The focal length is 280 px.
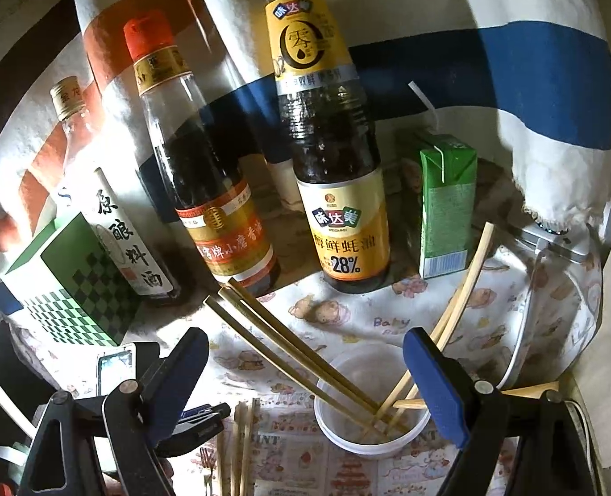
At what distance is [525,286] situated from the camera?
187mm

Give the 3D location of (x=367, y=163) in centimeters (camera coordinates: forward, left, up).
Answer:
(16.2, -3.8, 5.3)

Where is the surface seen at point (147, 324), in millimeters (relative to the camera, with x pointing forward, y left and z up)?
(258, 174, -83)

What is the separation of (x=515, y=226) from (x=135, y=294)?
42.2cm

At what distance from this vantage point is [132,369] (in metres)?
0.17

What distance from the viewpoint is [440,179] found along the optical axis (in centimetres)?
16.2

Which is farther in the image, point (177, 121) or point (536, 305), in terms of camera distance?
point (536, 305)

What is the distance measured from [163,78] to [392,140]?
0.18 metres

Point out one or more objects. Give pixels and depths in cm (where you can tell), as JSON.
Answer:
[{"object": "green checkered box", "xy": [69, 279]}, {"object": "striped cloth", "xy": [529, 66]}, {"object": "white plastic cup", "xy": [351, 371]}, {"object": "green carton", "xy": [445, 208], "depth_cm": 17.4}]

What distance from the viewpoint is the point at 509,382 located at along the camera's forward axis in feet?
0.82

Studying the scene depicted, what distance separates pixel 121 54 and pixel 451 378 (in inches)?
11.24

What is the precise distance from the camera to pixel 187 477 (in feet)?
0.74

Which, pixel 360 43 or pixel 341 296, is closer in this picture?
pixel 360 43

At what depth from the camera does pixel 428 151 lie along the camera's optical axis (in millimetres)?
157

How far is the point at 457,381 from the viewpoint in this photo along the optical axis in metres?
0.07

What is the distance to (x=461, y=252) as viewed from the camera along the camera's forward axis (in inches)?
7.78

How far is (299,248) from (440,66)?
0.21m

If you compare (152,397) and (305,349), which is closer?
(152,397)
